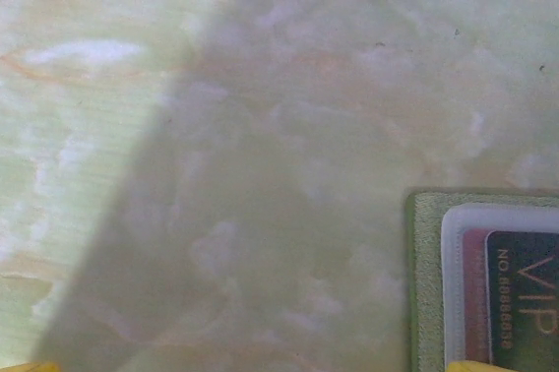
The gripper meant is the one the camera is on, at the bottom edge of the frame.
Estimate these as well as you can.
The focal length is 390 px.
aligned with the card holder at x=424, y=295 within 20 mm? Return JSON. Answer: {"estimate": false}
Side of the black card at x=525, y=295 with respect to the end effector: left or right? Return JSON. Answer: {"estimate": "right"}
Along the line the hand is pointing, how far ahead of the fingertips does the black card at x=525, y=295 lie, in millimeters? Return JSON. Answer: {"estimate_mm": 14}
